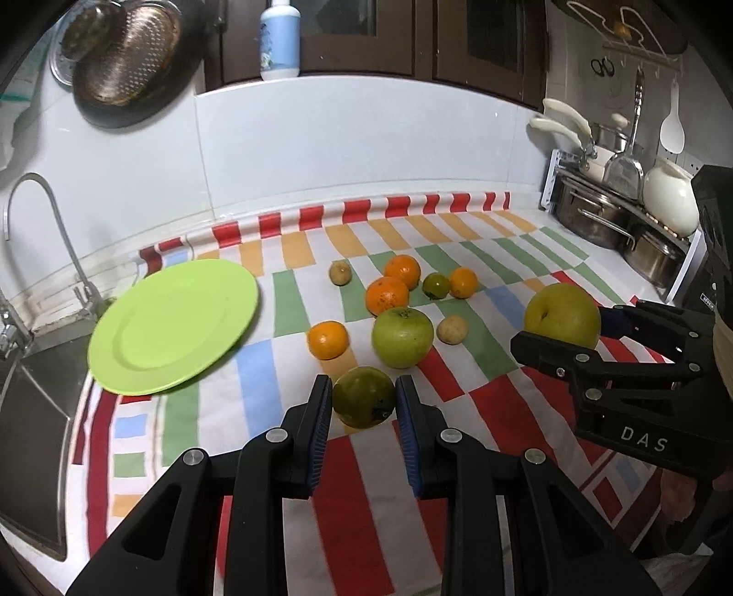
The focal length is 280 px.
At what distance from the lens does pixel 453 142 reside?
0.429 m

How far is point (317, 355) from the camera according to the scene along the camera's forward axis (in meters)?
0.228

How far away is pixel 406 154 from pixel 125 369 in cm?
49.9

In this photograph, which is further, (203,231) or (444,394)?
(203,231)

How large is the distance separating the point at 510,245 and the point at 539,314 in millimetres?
326

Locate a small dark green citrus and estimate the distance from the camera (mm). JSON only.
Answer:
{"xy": [363, 397], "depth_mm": 110}

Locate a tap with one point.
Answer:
[63, 222]

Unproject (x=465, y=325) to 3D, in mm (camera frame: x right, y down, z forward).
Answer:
(92, 12, 244)

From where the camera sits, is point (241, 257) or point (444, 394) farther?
point (241, 257)

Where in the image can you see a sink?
(28,404)

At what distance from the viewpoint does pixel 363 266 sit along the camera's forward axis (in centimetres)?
34.6

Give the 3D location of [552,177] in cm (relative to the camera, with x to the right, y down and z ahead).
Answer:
(44.6, -31.7, 49.9)

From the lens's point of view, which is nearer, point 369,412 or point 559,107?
point 369,412

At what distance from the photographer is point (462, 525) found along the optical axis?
0.142 ft

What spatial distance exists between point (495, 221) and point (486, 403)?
407mm

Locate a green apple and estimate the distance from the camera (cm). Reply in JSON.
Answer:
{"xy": [402, 337], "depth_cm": 20.7}

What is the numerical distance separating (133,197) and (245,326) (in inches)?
12.56

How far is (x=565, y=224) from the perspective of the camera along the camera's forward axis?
1.666 feet

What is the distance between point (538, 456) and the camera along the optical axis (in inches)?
2.38

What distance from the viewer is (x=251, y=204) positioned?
15.45 inches

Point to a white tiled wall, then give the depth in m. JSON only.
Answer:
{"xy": [344, 147], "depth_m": 0.384}

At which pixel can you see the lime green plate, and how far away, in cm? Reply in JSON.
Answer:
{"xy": [172, 323], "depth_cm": 25.8}

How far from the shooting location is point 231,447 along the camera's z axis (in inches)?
6.68
